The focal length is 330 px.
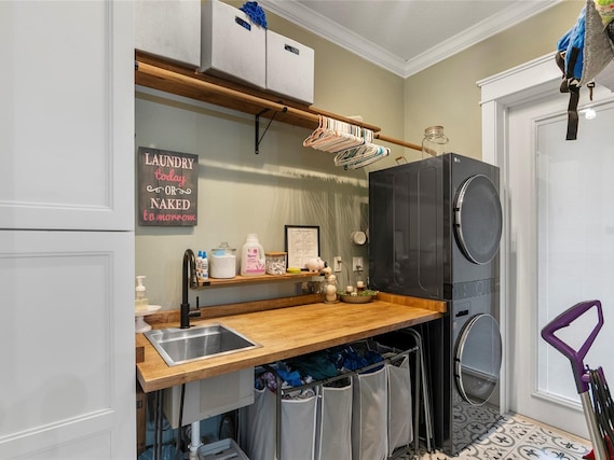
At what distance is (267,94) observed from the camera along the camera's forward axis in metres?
1.86

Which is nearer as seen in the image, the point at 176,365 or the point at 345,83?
the point at 176,365

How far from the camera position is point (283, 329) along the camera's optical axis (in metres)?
1.63

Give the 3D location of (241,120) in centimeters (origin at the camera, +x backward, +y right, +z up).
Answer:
(-202, -40, 67)

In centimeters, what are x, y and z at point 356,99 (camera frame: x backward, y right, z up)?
(-265, 39, 104)

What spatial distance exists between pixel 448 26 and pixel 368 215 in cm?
152

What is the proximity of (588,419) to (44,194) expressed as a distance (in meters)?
1.86

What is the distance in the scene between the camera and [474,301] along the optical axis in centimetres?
211

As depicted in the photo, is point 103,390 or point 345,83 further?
point 345,83

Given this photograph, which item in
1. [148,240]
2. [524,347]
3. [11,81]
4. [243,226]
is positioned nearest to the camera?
[11,81]

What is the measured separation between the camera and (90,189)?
1023 mm

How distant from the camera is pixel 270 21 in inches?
84.9

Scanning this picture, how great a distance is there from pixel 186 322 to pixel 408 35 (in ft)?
8.47

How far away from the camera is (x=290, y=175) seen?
88.5 inches

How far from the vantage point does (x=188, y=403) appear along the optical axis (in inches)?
47.2

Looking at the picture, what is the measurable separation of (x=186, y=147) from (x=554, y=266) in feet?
8.22

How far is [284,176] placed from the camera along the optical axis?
7.26ft

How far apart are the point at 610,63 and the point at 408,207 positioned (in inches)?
46.3

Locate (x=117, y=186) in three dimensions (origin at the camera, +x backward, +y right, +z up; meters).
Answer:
(-1.06, -0.62, 0.14)

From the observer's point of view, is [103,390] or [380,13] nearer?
[103,390]

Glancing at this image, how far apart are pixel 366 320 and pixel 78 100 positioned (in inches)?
61.4

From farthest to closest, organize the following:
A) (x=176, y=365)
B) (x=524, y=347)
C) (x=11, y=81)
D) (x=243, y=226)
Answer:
(x=524, y=347) → (x=243, y=226) → (x=176, y=365) → (x=11, y=81)

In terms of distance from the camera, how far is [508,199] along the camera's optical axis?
2488 millimetres
